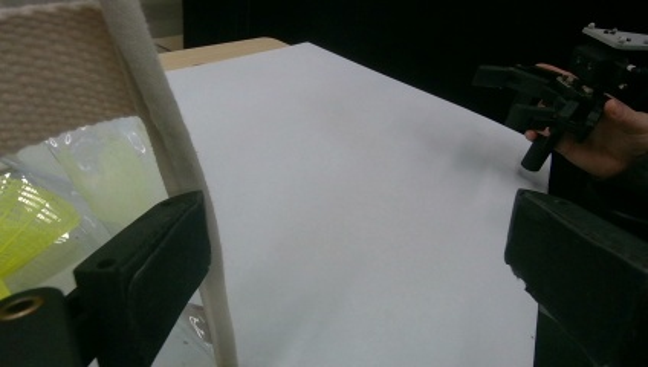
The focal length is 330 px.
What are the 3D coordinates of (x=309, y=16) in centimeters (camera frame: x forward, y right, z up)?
(122.9, -5.7, 62.4)

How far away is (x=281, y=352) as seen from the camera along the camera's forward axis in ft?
0.652

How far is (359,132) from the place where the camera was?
1.441 ft

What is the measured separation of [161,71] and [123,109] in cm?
1.5

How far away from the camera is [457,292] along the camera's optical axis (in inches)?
10.39

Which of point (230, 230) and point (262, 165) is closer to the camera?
point (230, 230)

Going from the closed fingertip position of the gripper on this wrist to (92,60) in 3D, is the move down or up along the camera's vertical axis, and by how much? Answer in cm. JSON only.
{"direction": "up", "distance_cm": 3.3}

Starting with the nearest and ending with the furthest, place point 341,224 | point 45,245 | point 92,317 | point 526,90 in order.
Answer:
point 92,317 < point 45,245 < point 341,224 < point 526,90

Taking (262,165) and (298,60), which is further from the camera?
(298,60)

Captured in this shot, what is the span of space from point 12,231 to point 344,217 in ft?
0.743

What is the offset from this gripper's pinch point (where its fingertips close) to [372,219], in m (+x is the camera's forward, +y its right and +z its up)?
(0.197, 0.035, -0.026)

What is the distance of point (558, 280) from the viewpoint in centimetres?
7.4

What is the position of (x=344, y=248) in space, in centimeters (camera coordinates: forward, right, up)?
(27.5, 1.6, -5.4)

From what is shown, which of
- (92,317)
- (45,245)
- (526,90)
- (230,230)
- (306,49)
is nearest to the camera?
(92,317)

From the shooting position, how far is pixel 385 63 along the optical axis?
1.087m

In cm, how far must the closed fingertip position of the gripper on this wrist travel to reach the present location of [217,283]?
6.2

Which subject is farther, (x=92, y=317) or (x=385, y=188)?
(x=385, y=188)

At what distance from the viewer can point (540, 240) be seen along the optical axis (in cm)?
7.9

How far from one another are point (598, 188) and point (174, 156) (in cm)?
47.3

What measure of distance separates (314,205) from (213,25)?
1.421 meters

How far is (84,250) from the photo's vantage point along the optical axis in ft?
0.722

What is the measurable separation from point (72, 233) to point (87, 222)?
15 mm

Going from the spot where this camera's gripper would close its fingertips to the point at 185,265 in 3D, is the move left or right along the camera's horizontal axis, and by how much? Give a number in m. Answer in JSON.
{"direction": "left", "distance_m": 0.042}

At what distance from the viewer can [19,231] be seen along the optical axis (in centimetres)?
18.6

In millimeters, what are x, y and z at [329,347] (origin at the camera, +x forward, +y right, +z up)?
(207, 3, -103)

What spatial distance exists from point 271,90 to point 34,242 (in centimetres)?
34.1

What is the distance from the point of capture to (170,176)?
8.1cm
